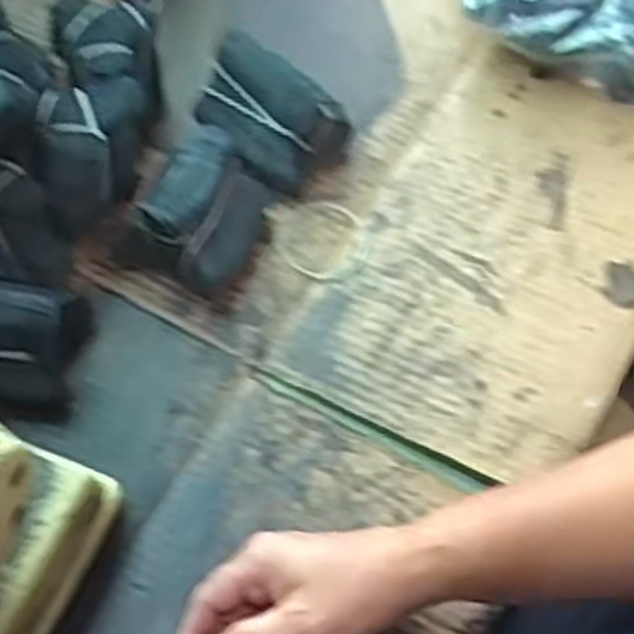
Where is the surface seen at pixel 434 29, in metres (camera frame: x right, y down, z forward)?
(0.085, -0.210, 0.793)

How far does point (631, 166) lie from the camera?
730 mm

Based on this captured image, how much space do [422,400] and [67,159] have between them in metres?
0.263

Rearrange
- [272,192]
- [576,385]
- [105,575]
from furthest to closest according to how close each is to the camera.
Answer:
[272,192] > [576,385] > [105,575]

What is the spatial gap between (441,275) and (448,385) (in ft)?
0.267

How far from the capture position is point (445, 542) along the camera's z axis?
0.509 metres

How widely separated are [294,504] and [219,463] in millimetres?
52

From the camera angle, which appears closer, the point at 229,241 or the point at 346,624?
the point at 346,624

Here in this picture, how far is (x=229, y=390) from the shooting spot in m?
0.634

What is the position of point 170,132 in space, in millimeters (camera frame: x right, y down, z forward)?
(-105, -130, 738)

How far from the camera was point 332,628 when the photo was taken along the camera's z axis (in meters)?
0.501

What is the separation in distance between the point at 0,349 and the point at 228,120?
0.748 ft

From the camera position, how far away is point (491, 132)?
2.440 ft

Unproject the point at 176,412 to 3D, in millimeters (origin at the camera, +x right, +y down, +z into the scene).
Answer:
(-86, 59, 627)

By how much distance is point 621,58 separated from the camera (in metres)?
0.729

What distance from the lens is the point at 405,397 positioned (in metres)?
0.632

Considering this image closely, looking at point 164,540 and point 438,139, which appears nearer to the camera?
point 164,540

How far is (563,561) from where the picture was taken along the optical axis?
49.6 cm

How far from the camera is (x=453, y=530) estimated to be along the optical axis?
0.511m

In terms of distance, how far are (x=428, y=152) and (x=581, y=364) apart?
0.191 meters

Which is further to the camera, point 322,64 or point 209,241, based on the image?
point 322,64

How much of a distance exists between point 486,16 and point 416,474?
32.6 centimetres

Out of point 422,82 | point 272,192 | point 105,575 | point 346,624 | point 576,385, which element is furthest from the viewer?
point 422,82
